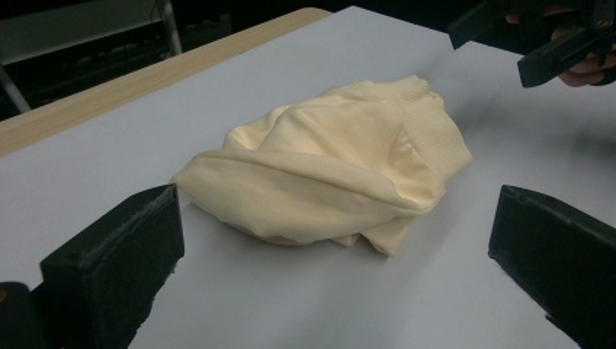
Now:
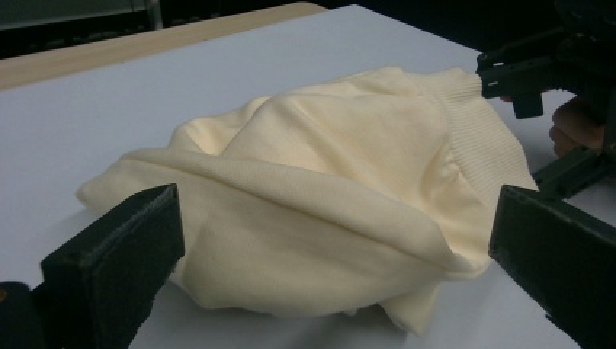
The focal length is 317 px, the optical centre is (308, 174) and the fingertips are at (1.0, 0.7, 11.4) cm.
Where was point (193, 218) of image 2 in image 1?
[248, 187]
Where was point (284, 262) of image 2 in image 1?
[301, 207]
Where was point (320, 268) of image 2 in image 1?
[322, 209]
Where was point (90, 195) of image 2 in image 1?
[182, 182]
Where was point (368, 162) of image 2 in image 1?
[350, 147]
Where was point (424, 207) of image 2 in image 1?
[391, 173]
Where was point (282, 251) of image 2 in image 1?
[300, 201]
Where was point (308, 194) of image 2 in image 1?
[312, 167]
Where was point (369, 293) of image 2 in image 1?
[353, 223]
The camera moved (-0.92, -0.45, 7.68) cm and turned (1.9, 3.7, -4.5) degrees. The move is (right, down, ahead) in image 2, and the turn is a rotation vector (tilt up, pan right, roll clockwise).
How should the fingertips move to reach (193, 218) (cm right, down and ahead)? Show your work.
Same point in image 1: (248, 187)
Lens distortion: small
With the camera's turn undone = (248, 187) rotated by (-1.9, -3.7, 4.5) degrees = (225, 192)
Shift in x = 225 - 193 = 32 px
Pixels from centre = 225 - 308 = -83 px
Depth = (focal length * move right - pixels from centre * move ahead) / shift = (317 * (-0.92) - (-83) * 7.68) / 32 = (-291.64 - (-637.44)) / 32 = 345.8 / 32 = 10.8 cm
Right of the camera = (x - centre x) * depth / focal length = (193 - 308) * 10.8 / 317 = -3.9 cm
Down from the camera = (y - centre y) * depth / focal length = (218 - 174) * 10.8 / 317 = 1.5 cm
From the fingertips = (right, down, depth) - fingertips = (-3.9, 1.5, 10.8) - (1.0, 0.7, 11.4) = (-4.9, 0.8, -0.6) cm
Between the fingers? maybe
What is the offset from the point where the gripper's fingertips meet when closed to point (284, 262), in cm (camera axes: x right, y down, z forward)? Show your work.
Same point in image 1: (301, 207)
Lens distortion: small
With the camera's turn undone = (301, 207) rotated by (-1.9, -3.7, 4.5) degrees = (277, 216)
Shift in y = 216 - 262 = -46 px
Pixels from centre = 216 - 174 = 42 px
Depth = (focal length * move down - pixels from centre * move ahead) / shift = (317 * (-0.45) - 42 * 7.68) / (-46) = (-142.65 - 322.56) / (-46) = -465.21 / (-46) = 10.1 cm
Right of the camera = (x - centre x) * depth / focal length = (284 - 308) * 10.1 / 317 = -0.8 cm
Down from the camera = (y - centre y) * depth / focal length = (262 - 174) * 10.1 / 317 = 2.8 cm
From the fingertips = (right, down, depth) - fingertips = (-0.8, 2.8, 10.1) - (1.0, 0.7, 11.4) = (-1.8, 2.1, -1.3) cm
Between the fingers? maybe
